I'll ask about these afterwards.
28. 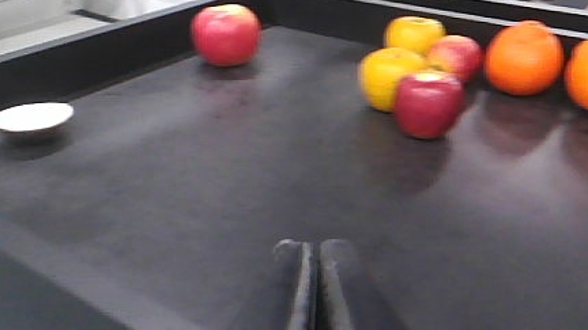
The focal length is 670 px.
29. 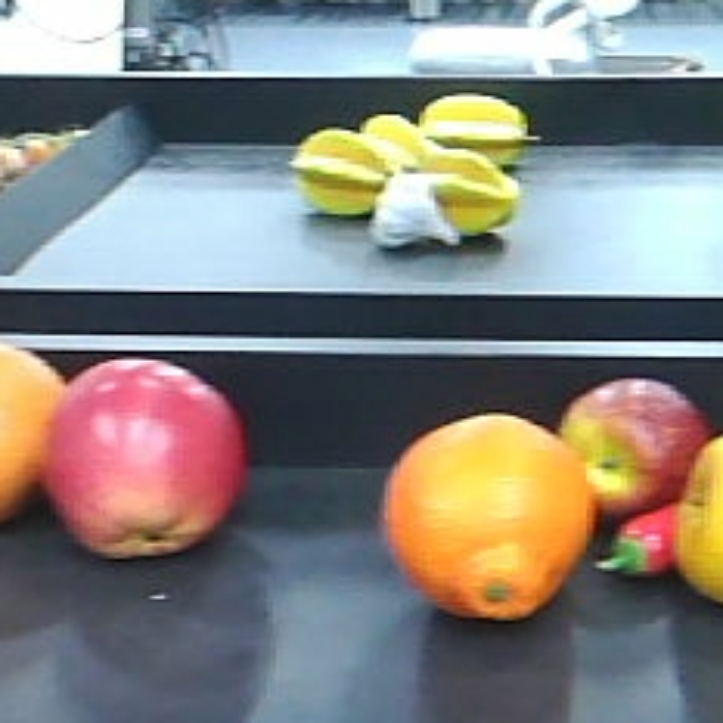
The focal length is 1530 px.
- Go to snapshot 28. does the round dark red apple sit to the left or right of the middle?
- Right.
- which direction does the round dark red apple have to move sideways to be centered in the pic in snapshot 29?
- Right.
